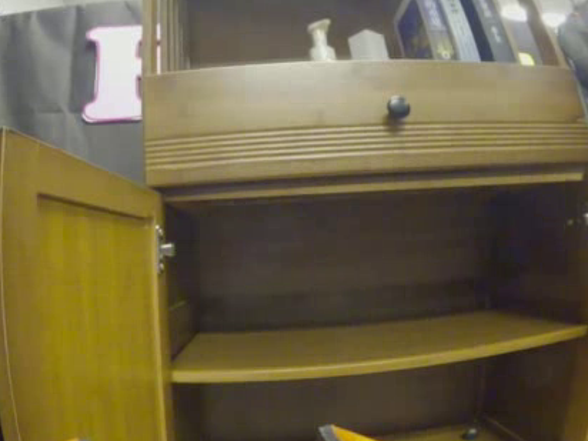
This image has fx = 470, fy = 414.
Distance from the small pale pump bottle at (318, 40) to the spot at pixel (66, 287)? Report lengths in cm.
I get 28.7 cm.

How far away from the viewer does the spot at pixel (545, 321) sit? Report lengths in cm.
Approximately 24.2 cm.

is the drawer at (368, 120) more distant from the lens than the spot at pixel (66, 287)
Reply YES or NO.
YES

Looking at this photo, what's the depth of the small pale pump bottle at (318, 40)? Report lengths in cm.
32.4 cm or so.

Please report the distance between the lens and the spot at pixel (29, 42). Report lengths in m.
Roughly 0.458 m.

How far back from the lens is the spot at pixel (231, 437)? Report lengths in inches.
The depth is 12.8 in.

